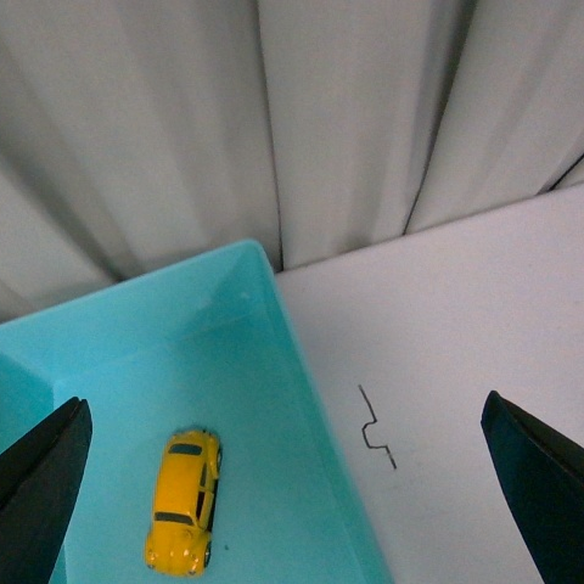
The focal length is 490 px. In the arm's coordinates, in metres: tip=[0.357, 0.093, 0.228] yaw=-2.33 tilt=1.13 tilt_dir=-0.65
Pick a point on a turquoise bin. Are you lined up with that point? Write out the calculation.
Turquoise bin: at (187, 346)
Going straight down, the gripper lands at: (328, 558)
Offset right in the image ≈ -0.113 m
Offset up in the image ≈ 0.178 m
Image right, in the arm's axes = (cos(yaw), sin(yaw)) = (cos(-2.33), sin(-2.33)) = (-0.688, -0.725)
Image up, in the arm's axes = (-sin(yaw), cos(yaw)) = (0.725, -0.688)
Move = offset right × image right + offset up × image up = -0.113 × (-0.688, -0.725) + 0.178 × (0.725, -0.688) = (0.207, -0.041) m
Goal = tip + move = (0.357, 0.093) + (0.207, -0.041) = (0.564, 0.052) m
Distance to move = √(0.207² + (-0.041)²) = 0.211 m
Lined up (within 0.02 m)? 0.211 ≥ 0.02, so no
